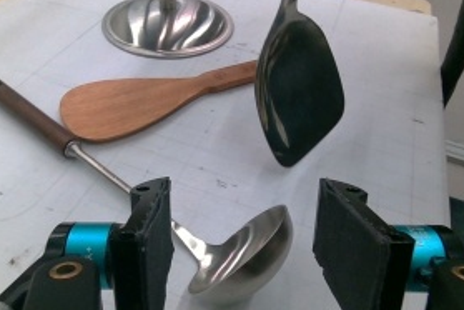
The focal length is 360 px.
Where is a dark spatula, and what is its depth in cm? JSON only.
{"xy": [300, 84], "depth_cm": 24.5}
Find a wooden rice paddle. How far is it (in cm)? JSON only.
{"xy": [132, 105], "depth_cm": 31.0}
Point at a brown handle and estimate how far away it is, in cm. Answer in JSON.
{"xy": [24, 114], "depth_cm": 28.6}
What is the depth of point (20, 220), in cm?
24.0
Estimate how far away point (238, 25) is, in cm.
42.4
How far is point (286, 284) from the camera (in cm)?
22.2
